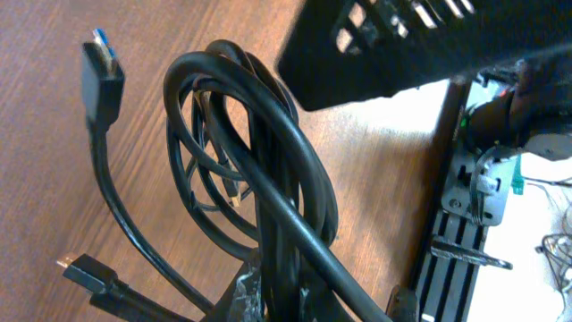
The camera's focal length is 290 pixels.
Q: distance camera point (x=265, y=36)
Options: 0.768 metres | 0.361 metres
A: 0.361 metres
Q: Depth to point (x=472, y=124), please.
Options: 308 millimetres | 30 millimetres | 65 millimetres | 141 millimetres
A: 308 millimetres
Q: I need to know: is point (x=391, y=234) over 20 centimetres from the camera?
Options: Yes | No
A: Yes
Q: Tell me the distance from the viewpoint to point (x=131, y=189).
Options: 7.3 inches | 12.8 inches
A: 12.8 inches
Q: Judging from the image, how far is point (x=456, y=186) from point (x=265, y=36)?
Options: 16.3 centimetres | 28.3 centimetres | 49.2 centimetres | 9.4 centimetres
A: 28.3 centimetres
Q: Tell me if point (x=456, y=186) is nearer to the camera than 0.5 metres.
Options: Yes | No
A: Yes
